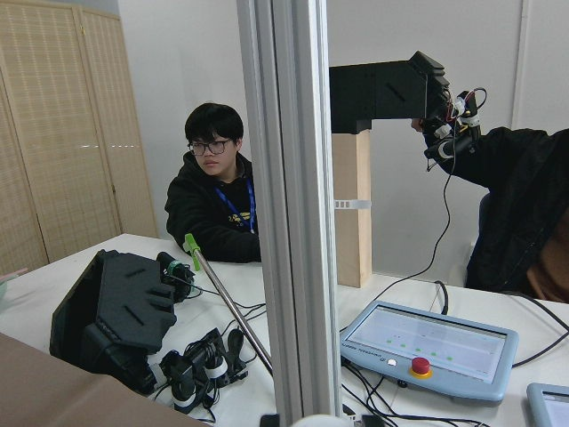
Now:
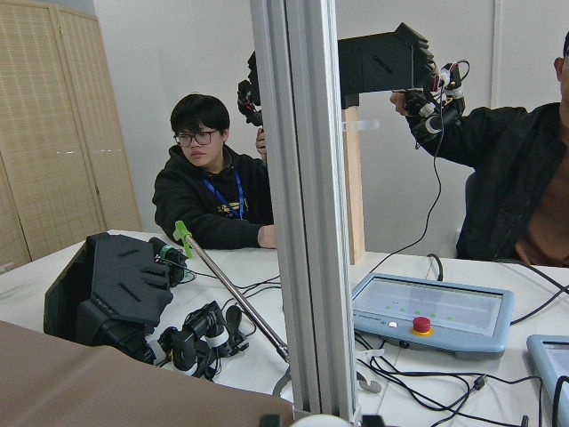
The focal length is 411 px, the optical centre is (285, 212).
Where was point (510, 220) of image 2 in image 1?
[523, 246]
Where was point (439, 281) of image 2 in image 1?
[443, 315]
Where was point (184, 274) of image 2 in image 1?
[191, 289]
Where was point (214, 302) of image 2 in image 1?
[215, 330]
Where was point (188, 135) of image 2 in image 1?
[202, 144]
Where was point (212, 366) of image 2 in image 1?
[211, 395]
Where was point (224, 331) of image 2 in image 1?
[223, 362]
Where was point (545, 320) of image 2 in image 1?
[549, 364]
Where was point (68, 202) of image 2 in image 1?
[84, 201]
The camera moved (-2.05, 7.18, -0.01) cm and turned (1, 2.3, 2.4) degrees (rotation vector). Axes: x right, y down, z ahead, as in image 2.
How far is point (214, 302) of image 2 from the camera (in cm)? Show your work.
In image 1: (215, 330)
Lens distortion: small
Corrected for the turn = (215, 330) rotated by (-1, -2.3, -2.4) degrees = (203, 342)
Disparity in y = 342 - 302 = 40 px
Pixels from centre = 342 - 212 = 130 px
Depth = (focal length * move down - pixels from centre * move ahead) / disparity = (411 * 7.18 - 130 * (-0.01)) / 40 = (2950.98 - (-1.3)) / 40 = 2952.28 / 40 = 73.8 cm
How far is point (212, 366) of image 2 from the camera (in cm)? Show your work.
In image 1: (211, 395)
Lens distortion: small
Corrected for the turn = (211, 395) rotated by (-1, -2.3, -2.4) degrees = (201, 408)
Disparity in y = 408 - 366 = 42 px
Pixels from centre = 408 - 212 = 196 px
Depth = (focal length * move down - pixels from centre * move ahead) / disparity = (411 * 7.18 - 196 * (-0.01)) / 42 = (2950.98 - (-1.96)) / 42 = 2952.94 / 42 = 70.3 cm
